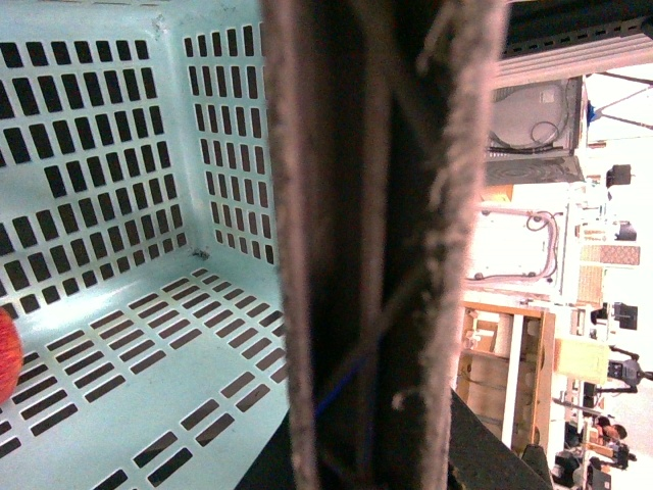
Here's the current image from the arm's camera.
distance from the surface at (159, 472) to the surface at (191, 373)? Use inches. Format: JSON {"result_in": 2.5}
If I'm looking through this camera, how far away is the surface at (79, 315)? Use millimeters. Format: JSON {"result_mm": 302}
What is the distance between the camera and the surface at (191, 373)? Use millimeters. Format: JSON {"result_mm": 267}
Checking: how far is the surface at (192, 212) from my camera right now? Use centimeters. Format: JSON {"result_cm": 35.5}
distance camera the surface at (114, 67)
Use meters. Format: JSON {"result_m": 0.273}
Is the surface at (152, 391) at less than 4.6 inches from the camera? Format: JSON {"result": false}
